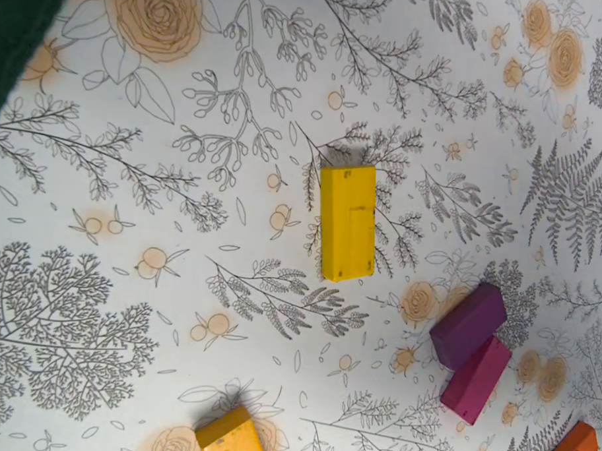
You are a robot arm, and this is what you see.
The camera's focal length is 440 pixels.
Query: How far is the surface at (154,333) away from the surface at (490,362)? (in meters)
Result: 0.240 m
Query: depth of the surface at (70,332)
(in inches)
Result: 7.9 in
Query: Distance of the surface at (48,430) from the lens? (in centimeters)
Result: 20.2 cm
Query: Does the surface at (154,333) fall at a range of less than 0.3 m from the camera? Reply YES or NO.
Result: YES
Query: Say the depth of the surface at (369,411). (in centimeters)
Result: 29.3 cm
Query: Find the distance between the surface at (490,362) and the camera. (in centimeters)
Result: 32.4 cm
